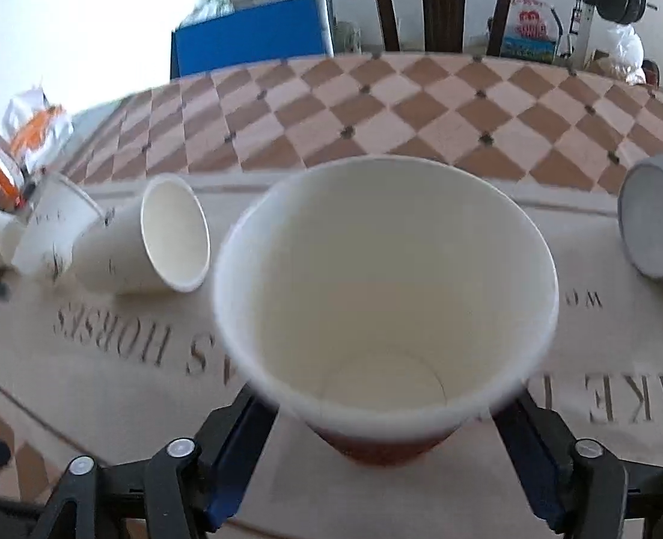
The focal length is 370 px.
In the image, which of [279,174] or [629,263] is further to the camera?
[279,174]

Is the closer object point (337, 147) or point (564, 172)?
point (564, 172)

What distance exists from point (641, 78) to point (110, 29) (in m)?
2.162

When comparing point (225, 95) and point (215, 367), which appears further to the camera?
point (225, 95)

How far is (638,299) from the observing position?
177mm

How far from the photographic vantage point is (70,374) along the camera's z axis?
0.740 feet

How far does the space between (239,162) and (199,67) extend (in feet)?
2.838

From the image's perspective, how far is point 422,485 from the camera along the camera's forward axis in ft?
0.494

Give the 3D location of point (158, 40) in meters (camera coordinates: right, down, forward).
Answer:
(-0.533, -0.666, 0.855)

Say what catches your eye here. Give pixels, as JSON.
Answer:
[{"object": "red ribbed paper cup", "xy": [386, 289]}]

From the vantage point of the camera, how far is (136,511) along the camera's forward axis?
2.54 inches

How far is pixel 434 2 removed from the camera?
844 millimetres

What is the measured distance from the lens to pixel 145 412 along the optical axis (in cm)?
19.9

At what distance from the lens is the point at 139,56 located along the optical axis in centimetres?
80.3

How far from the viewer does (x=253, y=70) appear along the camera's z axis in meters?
0.449

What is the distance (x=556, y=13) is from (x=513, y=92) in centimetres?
194.0

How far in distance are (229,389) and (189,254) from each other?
0.318 feet

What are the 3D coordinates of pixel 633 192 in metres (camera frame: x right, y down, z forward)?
(0.193, -0.052, 0.178)
